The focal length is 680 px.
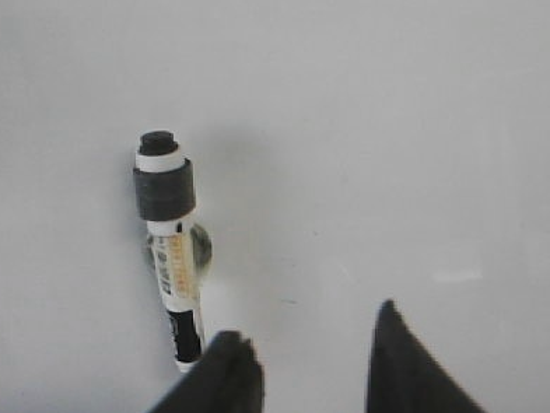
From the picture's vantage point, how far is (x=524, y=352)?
368 mm

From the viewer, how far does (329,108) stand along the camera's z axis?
0.979ft

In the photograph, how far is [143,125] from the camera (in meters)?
0.296

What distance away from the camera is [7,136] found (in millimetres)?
294

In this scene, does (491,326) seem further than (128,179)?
Yes

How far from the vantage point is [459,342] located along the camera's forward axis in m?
0.362

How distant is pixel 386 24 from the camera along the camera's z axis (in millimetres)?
283

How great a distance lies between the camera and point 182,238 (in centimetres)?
29.5

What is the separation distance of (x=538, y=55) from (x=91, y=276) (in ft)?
0.737

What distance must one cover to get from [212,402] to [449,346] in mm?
293

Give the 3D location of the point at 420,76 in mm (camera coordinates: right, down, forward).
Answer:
(63, -56, 294)

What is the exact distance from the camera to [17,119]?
0.291m

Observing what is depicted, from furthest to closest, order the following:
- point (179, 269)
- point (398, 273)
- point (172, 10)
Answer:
point (398, 273) → point (179, 269) → point (172, 10)

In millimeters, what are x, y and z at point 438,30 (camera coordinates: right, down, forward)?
(68, -74, 286)

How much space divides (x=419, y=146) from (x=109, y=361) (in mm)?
187

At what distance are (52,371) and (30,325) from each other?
3.0 cm

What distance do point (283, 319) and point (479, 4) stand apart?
175 millimetres

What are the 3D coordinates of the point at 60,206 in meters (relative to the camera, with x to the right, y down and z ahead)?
(-0.094, 0.000, 0.310)

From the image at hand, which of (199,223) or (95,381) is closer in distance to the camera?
(199,223)

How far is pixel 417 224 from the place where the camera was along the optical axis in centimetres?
32.8

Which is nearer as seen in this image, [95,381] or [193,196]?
[193,196]

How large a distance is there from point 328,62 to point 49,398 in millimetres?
221

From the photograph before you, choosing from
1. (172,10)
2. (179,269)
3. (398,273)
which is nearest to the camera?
(172,10)
